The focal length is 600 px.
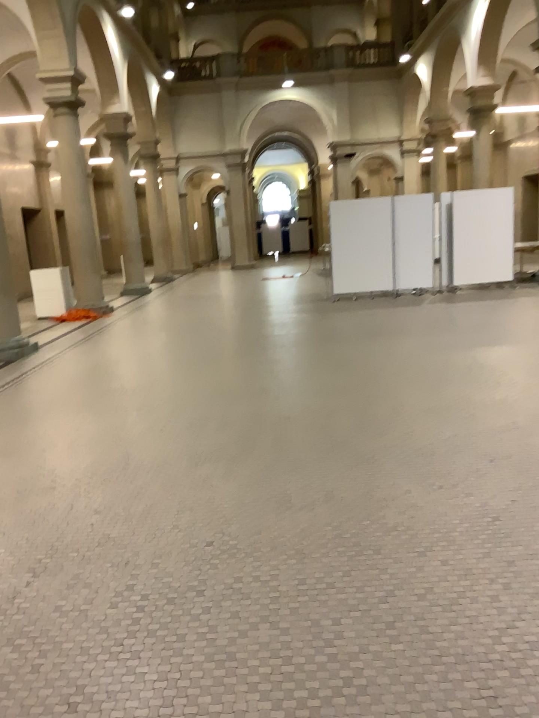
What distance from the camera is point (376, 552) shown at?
2719mm

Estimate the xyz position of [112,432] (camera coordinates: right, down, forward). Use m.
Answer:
(-1.21, 0.63, 4.64)

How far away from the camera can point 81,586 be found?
8.58ft

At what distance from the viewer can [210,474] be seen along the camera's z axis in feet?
12.2

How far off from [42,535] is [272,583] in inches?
52.0

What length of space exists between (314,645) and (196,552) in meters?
0.84

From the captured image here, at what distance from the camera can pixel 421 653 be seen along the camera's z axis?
2.07 meters

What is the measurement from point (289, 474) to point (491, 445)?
133 cm

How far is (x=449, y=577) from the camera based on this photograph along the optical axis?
8.16ft

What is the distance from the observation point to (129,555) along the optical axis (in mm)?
2836

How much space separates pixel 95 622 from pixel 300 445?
6.51 ft

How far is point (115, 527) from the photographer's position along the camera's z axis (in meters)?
3.12

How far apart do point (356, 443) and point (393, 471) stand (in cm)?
52

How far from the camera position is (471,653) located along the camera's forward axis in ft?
6.74

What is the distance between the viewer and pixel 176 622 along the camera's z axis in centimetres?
232

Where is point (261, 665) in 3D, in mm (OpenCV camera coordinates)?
(-25, 1094, 2084)

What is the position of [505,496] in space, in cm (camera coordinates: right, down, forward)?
(125, 77, 315)
